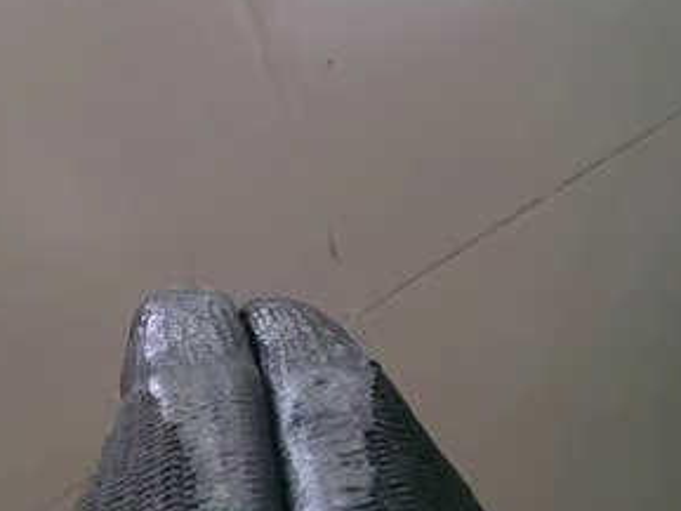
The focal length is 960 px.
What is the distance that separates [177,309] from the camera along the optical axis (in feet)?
0.281

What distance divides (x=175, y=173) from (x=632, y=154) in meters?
0.189

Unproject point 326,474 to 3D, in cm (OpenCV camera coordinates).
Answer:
(-0.1, 1.5, 6.5)

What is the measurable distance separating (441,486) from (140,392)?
0.023 meters

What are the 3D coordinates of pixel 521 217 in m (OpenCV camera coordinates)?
(0.063, -0.014, 0.354)

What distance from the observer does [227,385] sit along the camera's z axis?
0.070 meters

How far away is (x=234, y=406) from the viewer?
0.069 meters

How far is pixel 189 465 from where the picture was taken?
0.063 meters

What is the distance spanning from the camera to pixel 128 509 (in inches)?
2.39

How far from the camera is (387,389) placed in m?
0.075

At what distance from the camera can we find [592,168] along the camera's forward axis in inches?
14.48

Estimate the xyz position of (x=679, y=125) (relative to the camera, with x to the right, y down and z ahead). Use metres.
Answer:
(0.127, -0.049, 0.387)

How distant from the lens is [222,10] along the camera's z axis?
0.260m

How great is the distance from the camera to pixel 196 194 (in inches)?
10.75
